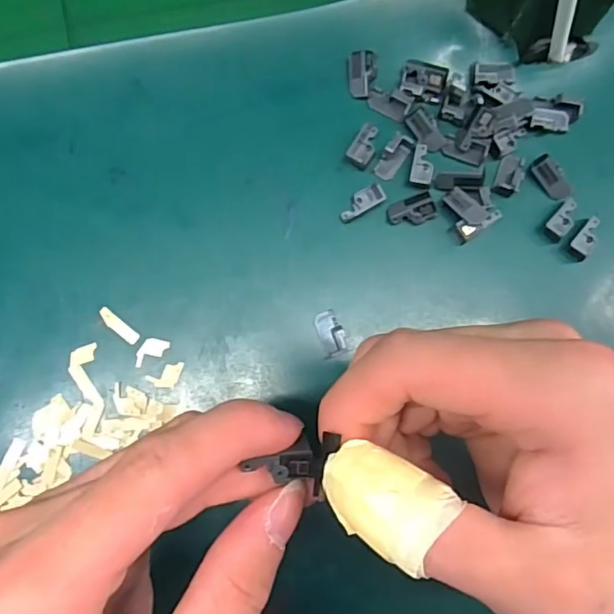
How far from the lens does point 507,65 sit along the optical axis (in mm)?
268

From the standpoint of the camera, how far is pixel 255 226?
0.262 meters

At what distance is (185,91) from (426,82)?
4.69 inches

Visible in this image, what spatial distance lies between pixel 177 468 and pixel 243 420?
2.2 centimetres

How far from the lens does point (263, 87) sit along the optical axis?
0.271 meters

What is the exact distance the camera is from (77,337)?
253 mm

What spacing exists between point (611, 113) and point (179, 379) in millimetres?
251

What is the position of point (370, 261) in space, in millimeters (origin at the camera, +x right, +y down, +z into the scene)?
(30, -22, 262)

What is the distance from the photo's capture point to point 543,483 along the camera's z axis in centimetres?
13.7

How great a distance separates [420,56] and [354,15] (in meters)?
0.039

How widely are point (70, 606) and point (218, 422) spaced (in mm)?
51

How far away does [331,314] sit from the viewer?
257 mm

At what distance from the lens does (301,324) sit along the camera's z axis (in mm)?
256

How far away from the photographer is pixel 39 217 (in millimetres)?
259

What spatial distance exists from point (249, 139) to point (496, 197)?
0.407 feet

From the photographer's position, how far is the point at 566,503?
5.31 inches

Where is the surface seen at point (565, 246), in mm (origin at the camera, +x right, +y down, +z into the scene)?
(123, -29, 259)

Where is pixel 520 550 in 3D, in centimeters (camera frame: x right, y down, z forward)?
(5.1, 5.8, 13.1)
